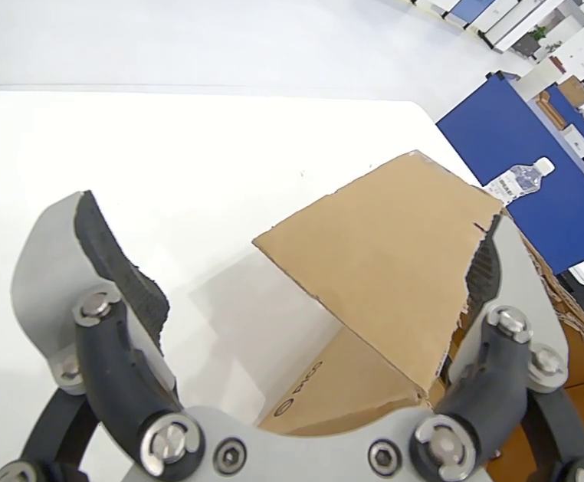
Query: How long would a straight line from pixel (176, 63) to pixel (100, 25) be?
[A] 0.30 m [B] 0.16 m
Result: A
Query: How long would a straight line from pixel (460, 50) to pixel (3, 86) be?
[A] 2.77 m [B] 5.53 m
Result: B
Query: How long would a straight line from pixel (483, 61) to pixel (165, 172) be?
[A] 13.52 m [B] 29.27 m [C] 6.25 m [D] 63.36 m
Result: C
